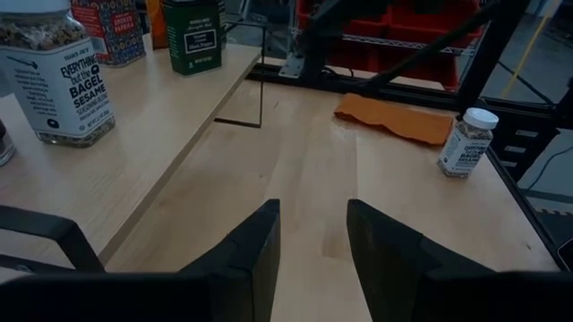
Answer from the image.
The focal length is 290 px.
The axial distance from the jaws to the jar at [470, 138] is 0.330 metres.
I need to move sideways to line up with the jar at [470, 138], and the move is 0.266 metres to the right.
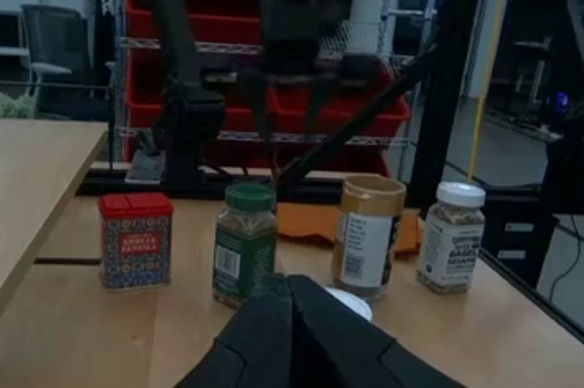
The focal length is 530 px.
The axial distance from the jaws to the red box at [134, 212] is 0.352 metres.
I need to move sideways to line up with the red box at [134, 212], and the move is 0.109 metres to the left.
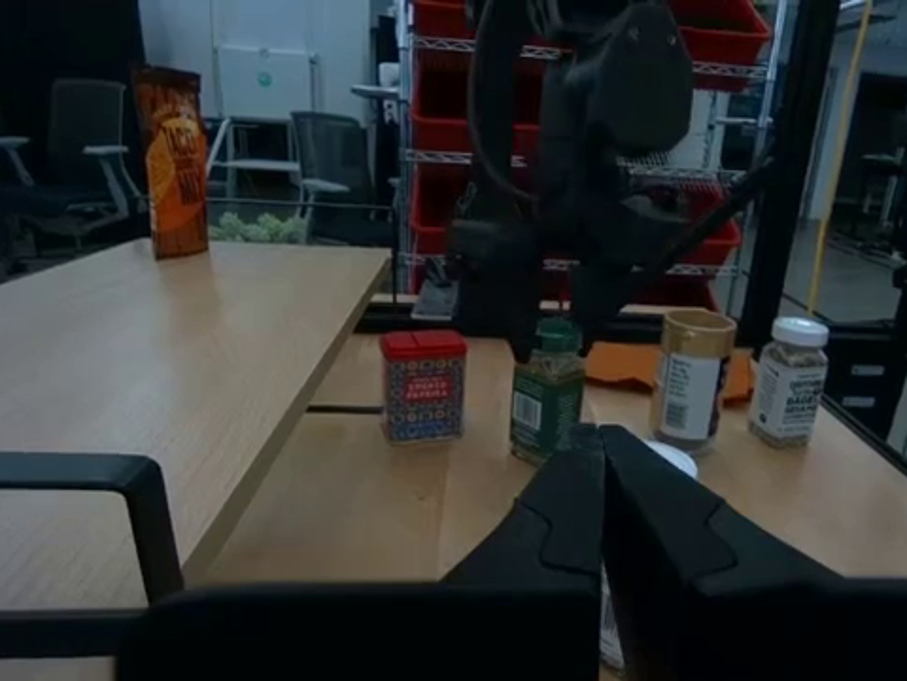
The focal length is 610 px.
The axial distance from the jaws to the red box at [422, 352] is 0.352 metres.
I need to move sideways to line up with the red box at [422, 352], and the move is 0.109 metres to the left.
